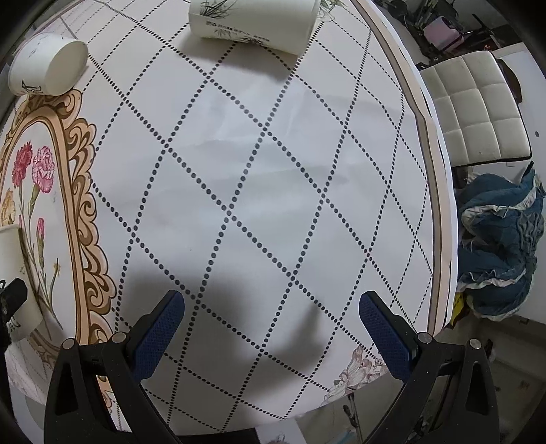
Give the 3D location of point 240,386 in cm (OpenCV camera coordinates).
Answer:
(-2.7, 13.3, 14.4)

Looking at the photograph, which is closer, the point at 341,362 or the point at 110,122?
the point at 110,122

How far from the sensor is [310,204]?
14.6cm

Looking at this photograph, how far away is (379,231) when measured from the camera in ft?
0.532

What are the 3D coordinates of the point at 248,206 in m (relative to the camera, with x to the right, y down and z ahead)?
(-0.015, -0.016, 0.136)

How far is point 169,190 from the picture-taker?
123mm

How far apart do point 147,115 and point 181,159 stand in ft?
0.152

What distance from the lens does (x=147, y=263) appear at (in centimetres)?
12.2

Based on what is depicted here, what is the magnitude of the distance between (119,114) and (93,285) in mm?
129

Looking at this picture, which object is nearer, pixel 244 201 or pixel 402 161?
pixel 244 201

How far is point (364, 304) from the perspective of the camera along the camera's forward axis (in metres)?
0.107

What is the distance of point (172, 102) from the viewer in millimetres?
117

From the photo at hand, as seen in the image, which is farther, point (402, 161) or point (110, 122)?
point (402, 161)

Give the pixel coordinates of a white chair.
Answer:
(478, 113)

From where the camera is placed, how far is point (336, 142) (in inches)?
5.79

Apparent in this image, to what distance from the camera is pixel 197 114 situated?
12.2 centimetres

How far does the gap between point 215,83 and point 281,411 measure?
0.297m

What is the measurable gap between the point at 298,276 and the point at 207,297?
6.6cm
